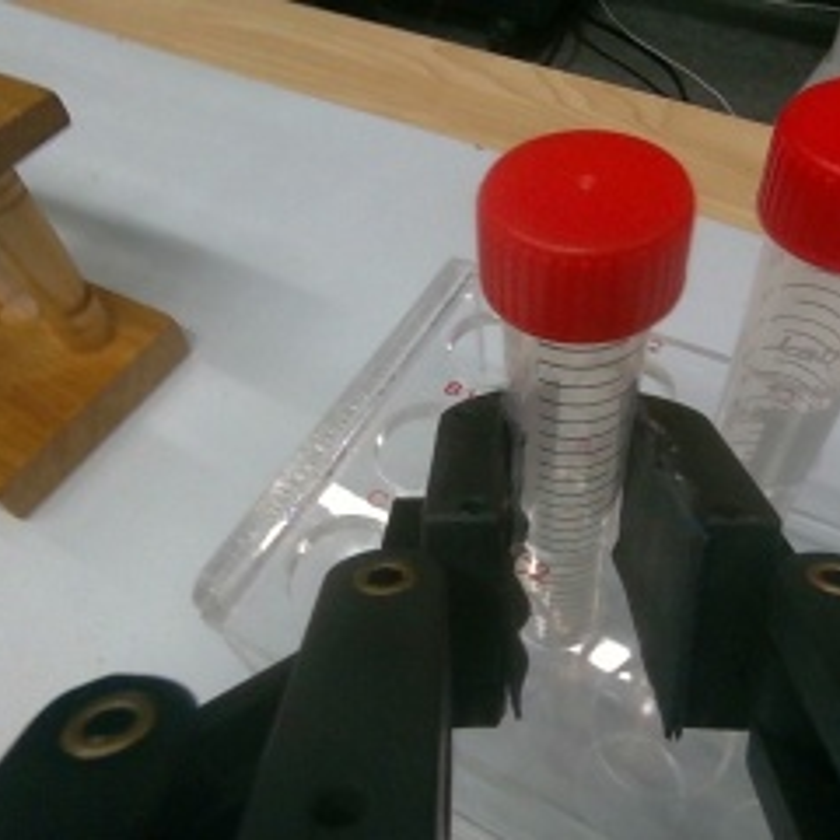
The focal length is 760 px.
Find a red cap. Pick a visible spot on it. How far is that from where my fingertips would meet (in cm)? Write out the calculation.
Where the fingertips would meet: at (552, 463), depth ≈ 11.2 cm
Red cap: at (589, 194), depth ≈ 5.8 cm
Ahead = object depth - fingertip depth = 5.8 - 11.2 = -5.4 cm
Right of the fingertips ≈ -0.1 cm
Down from the fingertips ≈ -2.4 cm
Distance = √(ahead² + right² + down²) = √((-5.4)² + (-0.1)² + (-2.4)²) = 5.9 cm
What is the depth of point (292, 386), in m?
0.224
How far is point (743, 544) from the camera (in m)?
0.072
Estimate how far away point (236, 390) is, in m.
0.224
